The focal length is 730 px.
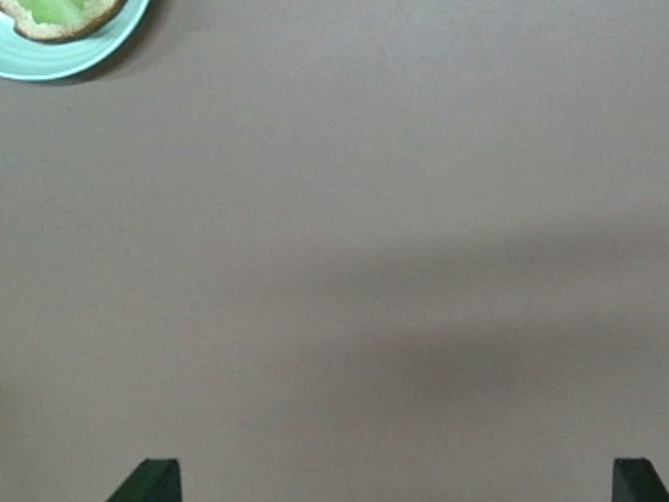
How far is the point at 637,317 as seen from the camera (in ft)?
1.70

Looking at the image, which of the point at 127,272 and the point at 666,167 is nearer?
the point at 666,167

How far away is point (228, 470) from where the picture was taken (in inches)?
24.30

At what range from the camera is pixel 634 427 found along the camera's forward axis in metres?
0.54

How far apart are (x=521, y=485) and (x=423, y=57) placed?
33.6 cm

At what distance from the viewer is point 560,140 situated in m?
0.50

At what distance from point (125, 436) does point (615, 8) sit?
19.79 inches

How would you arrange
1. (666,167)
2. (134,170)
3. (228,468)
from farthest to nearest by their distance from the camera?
1. (228,468)
2. (134,170)
3. (666,167)

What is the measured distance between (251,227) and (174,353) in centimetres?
12.2

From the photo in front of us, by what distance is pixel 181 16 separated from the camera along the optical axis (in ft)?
1.78

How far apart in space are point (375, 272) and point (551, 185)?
14.5cm

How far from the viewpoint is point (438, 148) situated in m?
0.52

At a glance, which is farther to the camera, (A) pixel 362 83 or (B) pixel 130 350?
(B) pixel 130 350

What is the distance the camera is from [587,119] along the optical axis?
496 mm

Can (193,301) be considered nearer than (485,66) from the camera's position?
No

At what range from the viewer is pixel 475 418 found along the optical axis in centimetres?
56.3

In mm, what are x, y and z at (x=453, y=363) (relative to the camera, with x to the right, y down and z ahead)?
(91, 85, 557)

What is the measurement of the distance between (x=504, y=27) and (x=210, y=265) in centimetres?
28.3

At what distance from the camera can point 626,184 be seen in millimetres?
499

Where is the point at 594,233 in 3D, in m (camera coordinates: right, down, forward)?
(0.189, -0.013, 0.512)

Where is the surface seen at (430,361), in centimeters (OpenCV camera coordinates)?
(7.4, 8.4, 56.0)

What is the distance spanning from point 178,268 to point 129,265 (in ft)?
0.13

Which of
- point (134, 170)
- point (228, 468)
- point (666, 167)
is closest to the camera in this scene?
point (666, 167)
